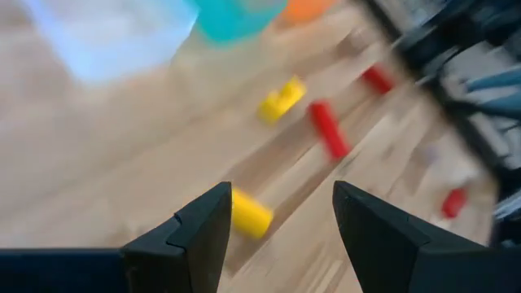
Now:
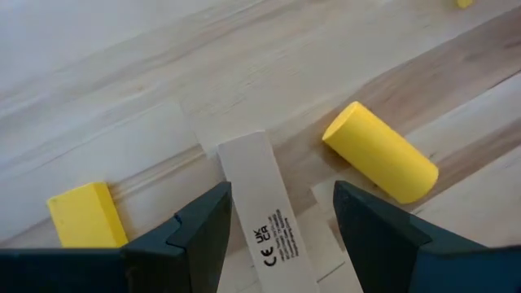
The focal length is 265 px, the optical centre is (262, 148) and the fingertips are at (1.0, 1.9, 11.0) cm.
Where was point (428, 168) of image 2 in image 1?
[265, 215]
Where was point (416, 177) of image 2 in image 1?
[258, 222]
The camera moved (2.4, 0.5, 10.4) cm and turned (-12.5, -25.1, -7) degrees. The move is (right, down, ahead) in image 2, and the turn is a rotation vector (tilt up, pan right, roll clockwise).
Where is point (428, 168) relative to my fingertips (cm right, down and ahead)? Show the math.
Same point in image 1: (265, 215)
Lens distortion: too large to triangulate
Depth by eye ≈ 14.4 cm
Right of the camera = (x - centre x) × depth / focal length = (428 - 262) × 14.4 / 265 = 9.0 cm
Down from the camera = (y - centre y) × depth / focal length = (168 - 148) × 14.4 / 265 = 1.1 cm
From the fingertips = (right, down, depth) - fingertips = (9.0, 1.1, 14.4) - (1.0, 1.9, 11.0) = (8.0, -0.8, 3.4) cm
Between the fingers? no
